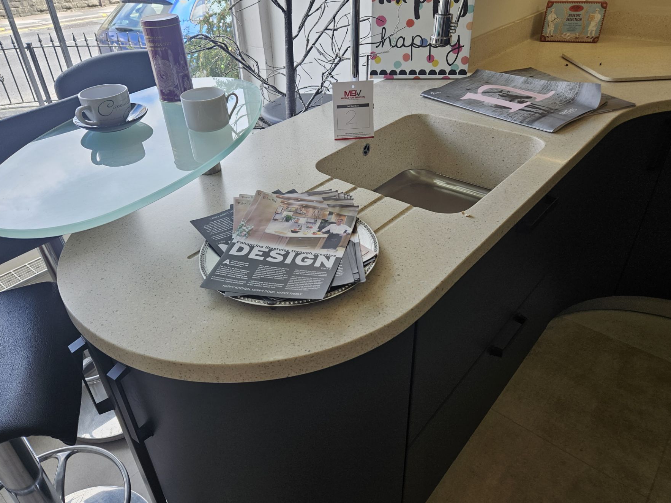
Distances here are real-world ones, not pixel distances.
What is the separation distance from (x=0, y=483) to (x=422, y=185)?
132cm

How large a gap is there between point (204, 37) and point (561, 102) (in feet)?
3.55

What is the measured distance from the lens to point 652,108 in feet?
4.76

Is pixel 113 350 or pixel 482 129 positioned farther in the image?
pixel 482 129

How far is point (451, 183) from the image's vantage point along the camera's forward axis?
1.45 m

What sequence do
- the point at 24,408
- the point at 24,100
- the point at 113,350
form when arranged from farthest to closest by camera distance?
the point at 24,100, the point at 24,408, the point at 113,350

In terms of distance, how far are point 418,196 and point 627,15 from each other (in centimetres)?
142

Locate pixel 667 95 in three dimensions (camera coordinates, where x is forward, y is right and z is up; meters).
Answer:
(1.49, 1.00, 0.47)

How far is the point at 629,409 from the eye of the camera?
162cm

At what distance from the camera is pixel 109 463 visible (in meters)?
1.55

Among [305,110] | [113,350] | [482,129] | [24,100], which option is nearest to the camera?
[113,350]

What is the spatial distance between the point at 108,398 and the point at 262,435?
1.04ft

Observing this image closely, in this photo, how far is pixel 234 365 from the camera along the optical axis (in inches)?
24.8

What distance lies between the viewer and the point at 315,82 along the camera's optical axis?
2400mm

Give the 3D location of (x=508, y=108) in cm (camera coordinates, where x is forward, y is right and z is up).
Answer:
(139, 49, 40)

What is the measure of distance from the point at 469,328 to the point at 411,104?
29.3 inches

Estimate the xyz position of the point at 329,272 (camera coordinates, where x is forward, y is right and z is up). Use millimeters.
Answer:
(729, -9, -31)

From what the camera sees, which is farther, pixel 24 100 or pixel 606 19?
pixel 24 100

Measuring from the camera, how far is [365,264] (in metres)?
0.78

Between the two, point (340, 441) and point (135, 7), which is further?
point (135, 7)

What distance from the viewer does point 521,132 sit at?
1.28m

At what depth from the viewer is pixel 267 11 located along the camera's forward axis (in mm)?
2348

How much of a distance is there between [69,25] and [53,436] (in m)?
2.40
